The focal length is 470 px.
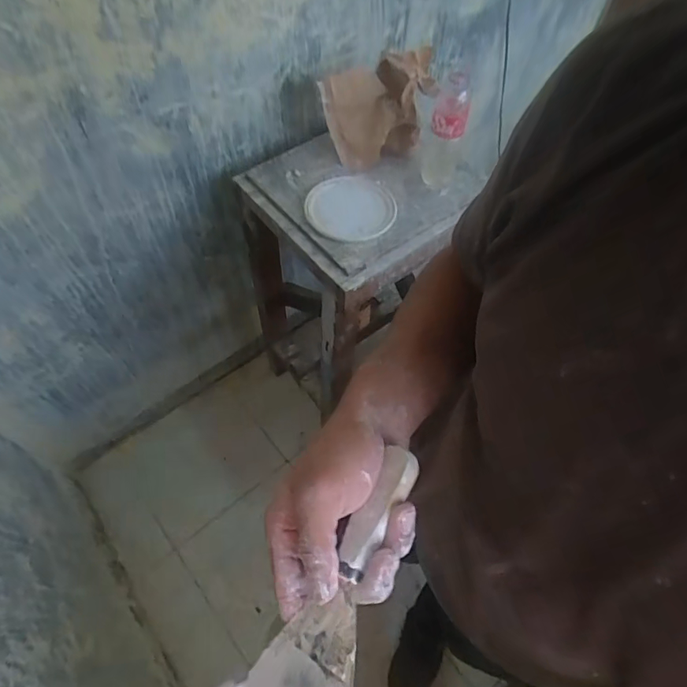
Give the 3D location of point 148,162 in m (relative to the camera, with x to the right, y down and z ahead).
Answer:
(-0.393, -0.365, 0.955)

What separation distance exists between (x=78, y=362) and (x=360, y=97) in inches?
35.48

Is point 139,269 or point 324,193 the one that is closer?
point 324,193

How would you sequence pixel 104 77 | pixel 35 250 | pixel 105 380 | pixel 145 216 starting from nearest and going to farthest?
pixel 104 77 → pixel 35 250 → pixel 145 216 → pixel 105 380

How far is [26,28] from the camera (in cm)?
66.9

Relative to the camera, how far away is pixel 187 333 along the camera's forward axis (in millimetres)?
1371

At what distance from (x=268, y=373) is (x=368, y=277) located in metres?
0.909

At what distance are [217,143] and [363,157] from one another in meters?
0.318

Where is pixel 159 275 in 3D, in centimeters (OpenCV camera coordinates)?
(-45.7, -16.9, 117.6)

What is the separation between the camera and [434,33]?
4.259 ft

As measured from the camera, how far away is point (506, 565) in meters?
0.332

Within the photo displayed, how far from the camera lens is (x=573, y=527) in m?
0.257

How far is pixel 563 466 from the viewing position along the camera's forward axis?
0.250 metres

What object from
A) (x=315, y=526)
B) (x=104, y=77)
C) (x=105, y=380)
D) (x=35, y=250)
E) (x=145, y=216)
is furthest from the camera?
(x=105, y=380)

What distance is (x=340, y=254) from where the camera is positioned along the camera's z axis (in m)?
0.888

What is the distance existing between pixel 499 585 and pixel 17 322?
1.039 m

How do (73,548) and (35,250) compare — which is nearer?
(35,250)

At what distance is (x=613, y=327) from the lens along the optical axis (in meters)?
0.218

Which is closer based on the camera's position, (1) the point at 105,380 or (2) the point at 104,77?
(2) the point at 104,77

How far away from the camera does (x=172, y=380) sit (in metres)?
1.448

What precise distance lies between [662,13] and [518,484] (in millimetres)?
247

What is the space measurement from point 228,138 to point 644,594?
3.495 ft

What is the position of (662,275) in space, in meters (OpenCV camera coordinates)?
(0.139, -0.030, 0.206)
